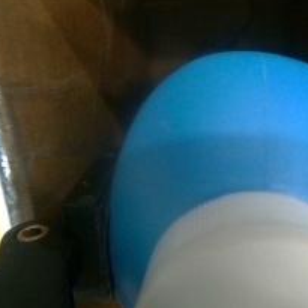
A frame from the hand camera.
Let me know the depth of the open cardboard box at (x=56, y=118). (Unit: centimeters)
Close to 9.2 centimeters.
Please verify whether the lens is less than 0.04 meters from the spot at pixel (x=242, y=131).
Nope.
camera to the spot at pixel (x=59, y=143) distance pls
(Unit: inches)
Somewhere near 3.7 inches.
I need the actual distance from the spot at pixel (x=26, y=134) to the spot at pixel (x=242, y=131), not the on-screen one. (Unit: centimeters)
It's about 4.9 centimeters.
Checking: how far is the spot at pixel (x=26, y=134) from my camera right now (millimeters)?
79 millimeters.
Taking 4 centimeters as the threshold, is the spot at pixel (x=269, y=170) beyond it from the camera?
Yep.
